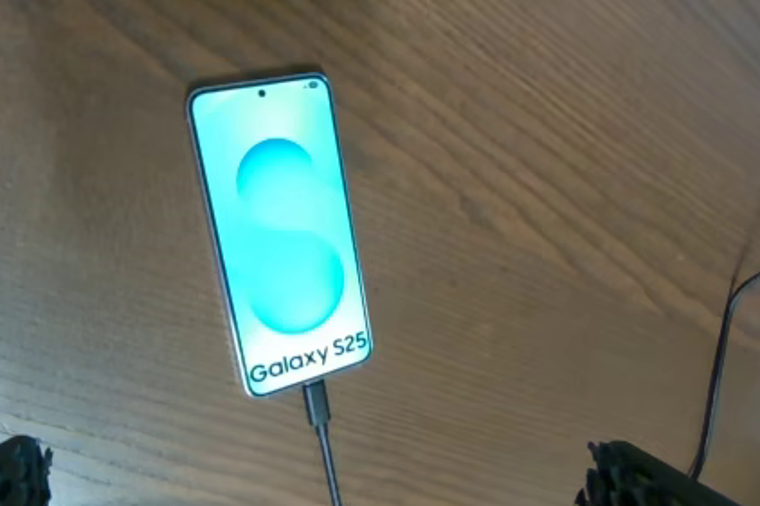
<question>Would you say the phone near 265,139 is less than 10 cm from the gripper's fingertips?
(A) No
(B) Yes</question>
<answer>A</answer>
